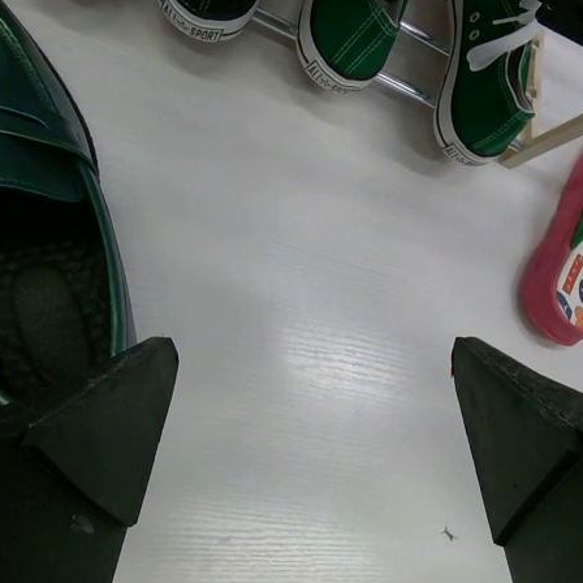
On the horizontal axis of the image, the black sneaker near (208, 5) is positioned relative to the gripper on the left.
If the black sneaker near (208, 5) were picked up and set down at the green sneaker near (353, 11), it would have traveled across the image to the right.
